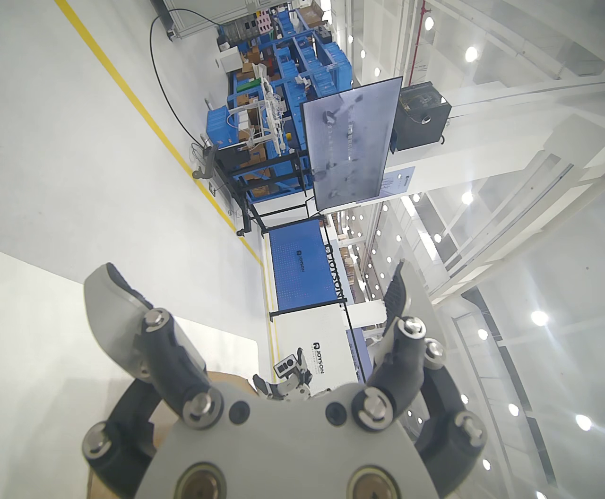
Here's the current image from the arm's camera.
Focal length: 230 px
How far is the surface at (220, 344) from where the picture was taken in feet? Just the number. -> 2.0
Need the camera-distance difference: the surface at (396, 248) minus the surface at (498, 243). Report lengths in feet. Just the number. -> 7.7
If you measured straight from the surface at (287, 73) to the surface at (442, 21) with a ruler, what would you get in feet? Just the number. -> 8.8
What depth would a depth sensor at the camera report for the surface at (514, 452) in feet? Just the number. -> 12.0
